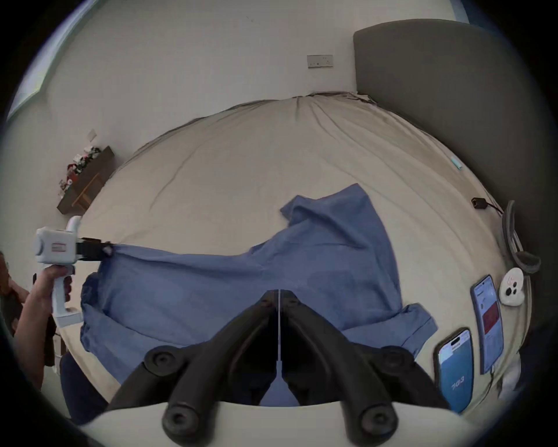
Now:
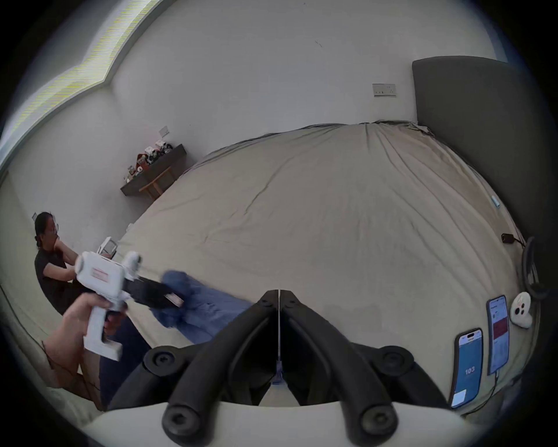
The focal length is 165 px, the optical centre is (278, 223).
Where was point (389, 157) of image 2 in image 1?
[321, 124]
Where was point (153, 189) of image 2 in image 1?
[83, 201]
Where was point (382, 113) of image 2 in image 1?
[317, 85]
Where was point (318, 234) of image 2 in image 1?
[218, 229]
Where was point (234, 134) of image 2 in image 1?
[159, 126]
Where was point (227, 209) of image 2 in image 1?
[134, 212]
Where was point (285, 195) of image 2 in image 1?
[190, 184]
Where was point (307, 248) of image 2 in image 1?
[202, 250]
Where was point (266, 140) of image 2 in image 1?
[190, 126]
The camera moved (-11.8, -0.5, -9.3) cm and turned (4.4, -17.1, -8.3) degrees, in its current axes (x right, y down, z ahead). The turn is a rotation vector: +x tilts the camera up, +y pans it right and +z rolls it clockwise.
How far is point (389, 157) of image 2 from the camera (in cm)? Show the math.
Same point in image 1: (321, 124)
Lens distortion: too large to triangulate
Depth ~ 54.4 cm
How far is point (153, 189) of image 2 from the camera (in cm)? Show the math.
Same point in image 1: (83, 201)
Lens distortion: too large to triangulate
Depth ~ 138.7 cm
